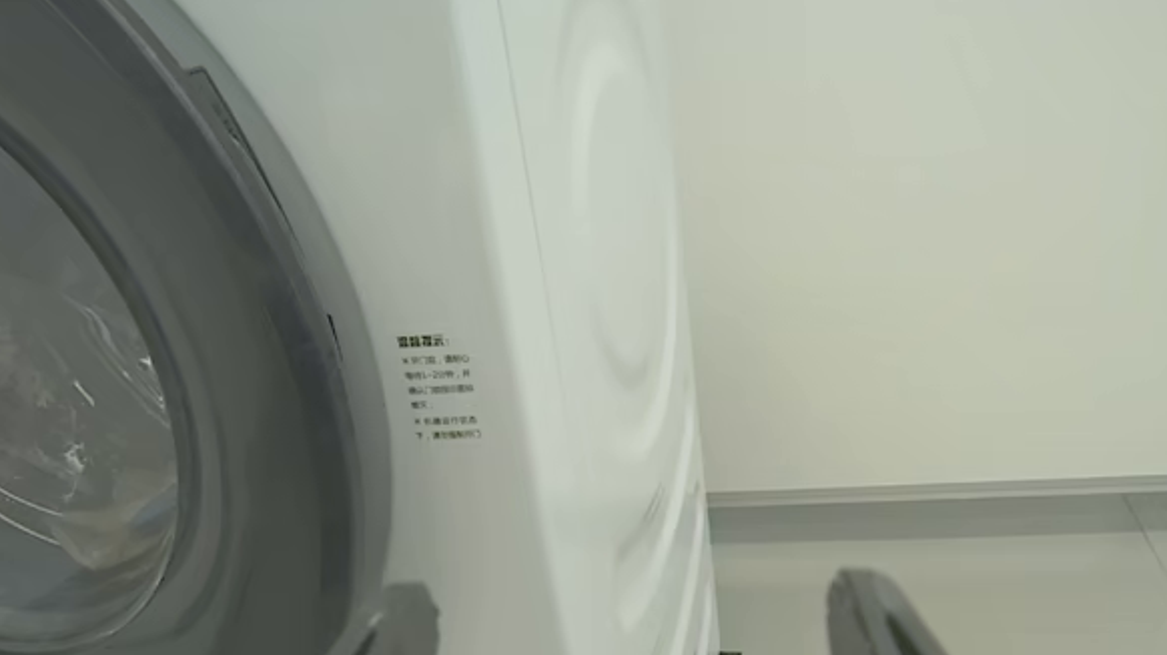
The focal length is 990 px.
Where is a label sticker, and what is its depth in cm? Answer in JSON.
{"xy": [440, 377], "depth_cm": 41.1}
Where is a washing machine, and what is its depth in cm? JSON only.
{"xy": [21, 127], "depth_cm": 39.0}
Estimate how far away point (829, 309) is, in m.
1.007
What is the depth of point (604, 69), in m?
0.526
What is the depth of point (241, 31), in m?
0.365
